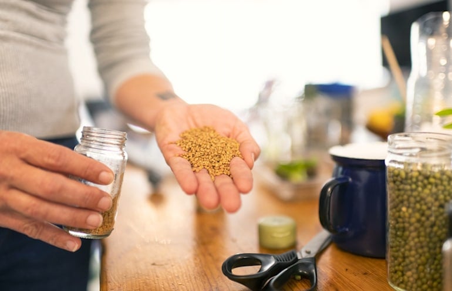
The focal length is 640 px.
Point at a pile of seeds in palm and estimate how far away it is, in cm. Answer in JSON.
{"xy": [208, 150], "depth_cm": 60.5}
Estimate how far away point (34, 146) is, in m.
0.504
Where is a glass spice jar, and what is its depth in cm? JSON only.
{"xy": [115, 161], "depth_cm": 58.1}
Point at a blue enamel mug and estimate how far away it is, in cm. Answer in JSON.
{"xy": [356, 199], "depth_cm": 59.0}
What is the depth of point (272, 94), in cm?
112.4
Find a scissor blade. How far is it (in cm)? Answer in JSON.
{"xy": [316, 244], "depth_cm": 61.4}
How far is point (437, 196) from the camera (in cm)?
48.9
